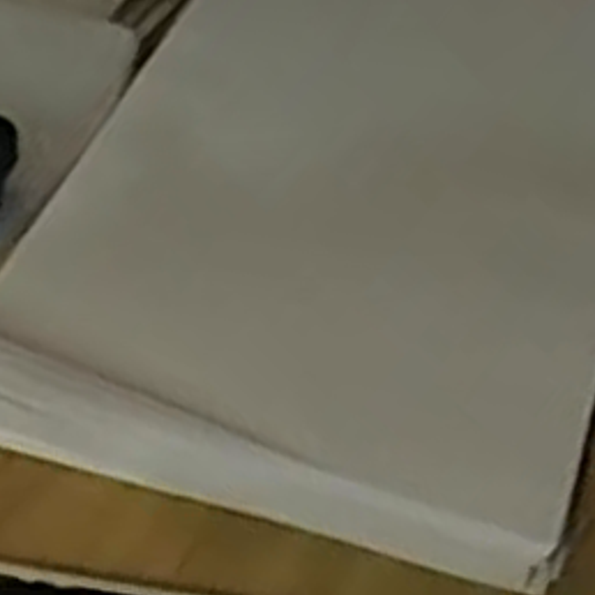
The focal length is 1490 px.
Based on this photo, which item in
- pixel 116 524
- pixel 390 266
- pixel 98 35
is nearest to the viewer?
pixel 116 524

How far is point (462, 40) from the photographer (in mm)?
677

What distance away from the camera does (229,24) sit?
2.194 ft

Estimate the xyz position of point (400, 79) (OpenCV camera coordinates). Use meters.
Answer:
(0.044, -0.094, 0.656)

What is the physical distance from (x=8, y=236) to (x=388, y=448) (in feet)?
0.573

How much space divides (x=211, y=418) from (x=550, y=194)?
19.7 cm

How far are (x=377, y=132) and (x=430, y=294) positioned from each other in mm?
88

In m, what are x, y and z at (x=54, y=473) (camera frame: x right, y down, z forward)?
(-0.086, 0.062, 0.518)

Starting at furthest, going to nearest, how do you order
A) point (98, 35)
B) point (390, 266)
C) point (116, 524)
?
point (98, 35)
point (390, 266)
point (116, 524)

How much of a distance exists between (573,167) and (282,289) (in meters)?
0.142

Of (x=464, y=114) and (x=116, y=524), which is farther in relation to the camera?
(x=464, y=114)

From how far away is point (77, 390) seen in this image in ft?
1.668

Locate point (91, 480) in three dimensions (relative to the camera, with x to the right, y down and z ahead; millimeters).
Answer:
(-73, 64, 518)

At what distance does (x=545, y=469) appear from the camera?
51.0 cm

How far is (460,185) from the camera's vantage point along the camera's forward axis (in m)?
0.617

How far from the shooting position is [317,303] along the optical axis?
0.577 meters

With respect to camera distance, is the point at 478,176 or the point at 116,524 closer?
the point at 116,524

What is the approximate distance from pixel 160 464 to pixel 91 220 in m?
0.127

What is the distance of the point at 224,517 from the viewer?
0.507 m

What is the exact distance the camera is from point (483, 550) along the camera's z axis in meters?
0.490

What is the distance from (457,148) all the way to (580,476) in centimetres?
16.2

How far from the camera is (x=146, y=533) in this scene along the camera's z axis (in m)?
0.503
